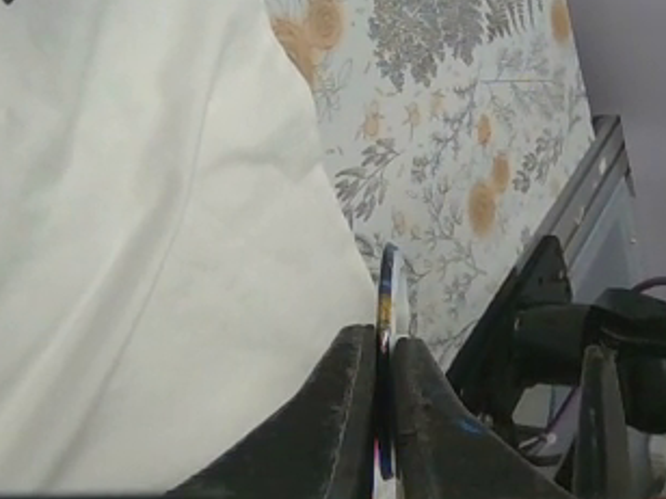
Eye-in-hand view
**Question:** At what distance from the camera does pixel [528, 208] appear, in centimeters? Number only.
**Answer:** 66.0

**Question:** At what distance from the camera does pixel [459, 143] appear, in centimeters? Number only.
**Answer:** 57.0

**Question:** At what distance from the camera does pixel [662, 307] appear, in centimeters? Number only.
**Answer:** 54.7

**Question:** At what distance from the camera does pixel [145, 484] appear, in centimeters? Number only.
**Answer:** 35.0

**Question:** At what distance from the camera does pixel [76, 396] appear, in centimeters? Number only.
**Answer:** 32.1

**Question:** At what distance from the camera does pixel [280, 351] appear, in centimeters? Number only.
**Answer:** 41.8

